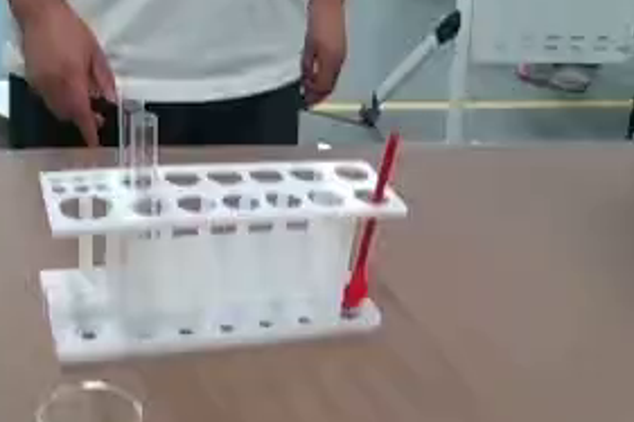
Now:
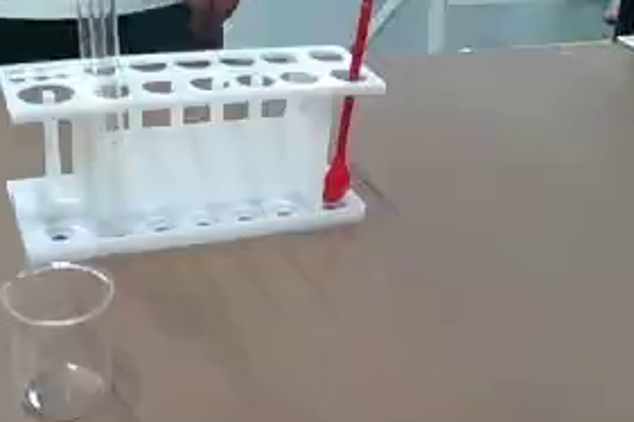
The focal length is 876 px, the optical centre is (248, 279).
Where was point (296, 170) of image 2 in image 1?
[318, 277]
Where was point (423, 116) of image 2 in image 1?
[440, 215]
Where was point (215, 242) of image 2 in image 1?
[236, 345]
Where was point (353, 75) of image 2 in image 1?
[376, 197]
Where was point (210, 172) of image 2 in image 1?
[235, 279]
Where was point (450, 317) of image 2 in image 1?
out of view
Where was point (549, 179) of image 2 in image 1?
[559, 290]
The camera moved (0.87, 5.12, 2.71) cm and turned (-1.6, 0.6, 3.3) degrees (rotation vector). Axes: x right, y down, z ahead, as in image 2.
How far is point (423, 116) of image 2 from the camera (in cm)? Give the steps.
In image 1: (440, 215)
Lens distortion: small
Corrected for the turn = (440, 215) rotated by (1.6, -0.6, -3.3) degrees = (426, 180)
Parallax in y = 180 - 116 = 64 px
Pixels from centre = 180 - 279 = -99 px
Depth = (focal length · move down - pixels from centre · move ahead) / parallax = (876 · 5.12 - (-99) · 2.71) / 64 = (4485.12 - (-268.29)) / 64 = 4753.41 / 64 = 74.3 cm
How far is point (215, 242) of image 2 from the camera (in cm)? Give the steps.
In image 1: (236, 345)
Lens distortion: small
Corrected for the turn = (236, 345) rotated by (1.6, -0.6, -3.3) degrees = (230, 321)
Parallax in y = 321 - 242 = 79 px
Pixels from centre = 321 - 279 = 42 px
Depth = (focal length · move down - pixels from centre · move ahead) / parallax = (876 · 5.12 - 42 · 2.71) / 79 = (4485.12 - 113.82) / 79 = 4371.3 / 79 = 55.3 cm
